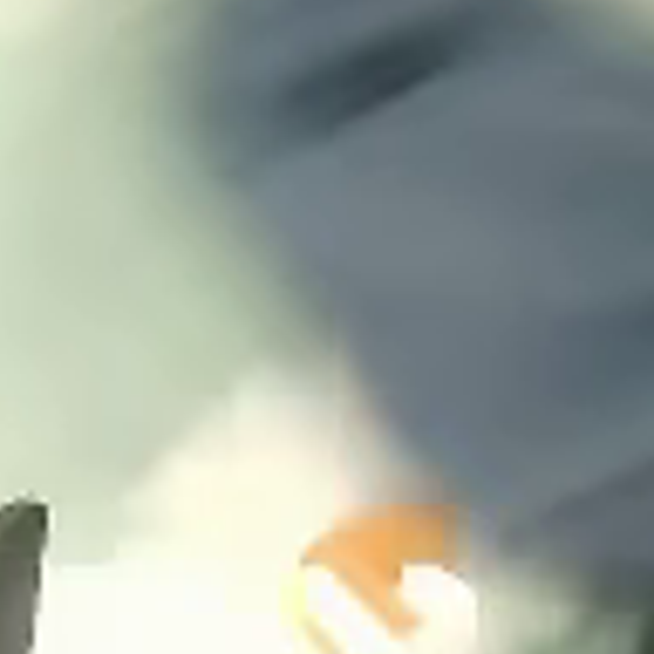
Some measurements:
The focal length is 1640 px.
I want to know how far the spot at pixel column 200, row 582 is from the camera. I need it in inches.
around 12.0 inches

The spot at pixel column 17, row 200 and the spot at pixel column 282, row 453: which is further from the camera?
the spot at pixel column 282, row 453

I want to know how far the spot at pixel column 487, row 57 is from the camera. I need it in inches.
around 11.7 inches

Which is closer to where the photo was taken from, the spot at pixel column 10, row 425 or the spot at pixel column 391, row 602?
the spot at pixel column 10, row 425

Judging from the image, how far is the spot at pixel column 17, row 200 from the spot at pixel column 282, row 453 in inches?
around 2.9 inches

